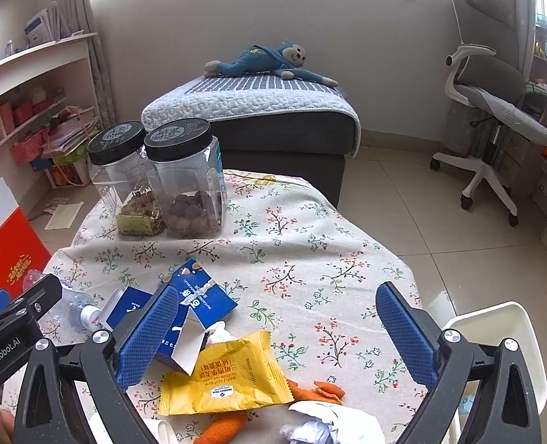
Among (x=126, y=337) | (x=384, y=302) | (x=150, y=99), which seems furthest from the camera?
(x=150, y=99)

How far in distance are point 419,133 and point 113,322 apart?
58.80 inches

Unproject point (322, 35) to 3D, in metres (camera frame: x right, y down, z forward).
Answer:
(0.215, -0.832, 0.845)

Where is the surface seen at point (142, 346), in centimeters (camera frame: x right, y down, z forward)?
(-4.8, 4.6, 7.2)

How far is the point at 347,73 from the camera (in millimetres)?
964

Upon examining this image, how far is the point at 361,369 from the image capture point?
21.7cm

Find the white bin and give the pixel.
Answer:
(502,319)

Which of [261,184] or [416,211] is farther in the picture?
[416,211]

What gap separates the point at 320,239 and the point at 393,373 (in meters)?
0.207

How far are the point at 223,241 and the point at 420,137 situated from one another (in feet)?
4.330

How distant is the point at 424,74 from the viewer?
90.4 centimetres

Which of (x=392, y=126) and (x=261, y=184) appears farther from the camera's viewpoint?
(x=392, y=126)

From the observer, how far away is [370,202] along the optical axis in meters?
0.845

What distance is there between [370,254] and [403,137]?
44.12 inches

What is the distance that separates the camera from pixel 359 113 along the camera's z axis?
1.105 metres

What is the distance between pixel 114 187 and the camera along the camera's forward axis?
286mm

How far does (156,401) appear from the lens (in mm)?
185

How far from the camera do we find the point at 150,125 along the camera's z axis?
548 mm
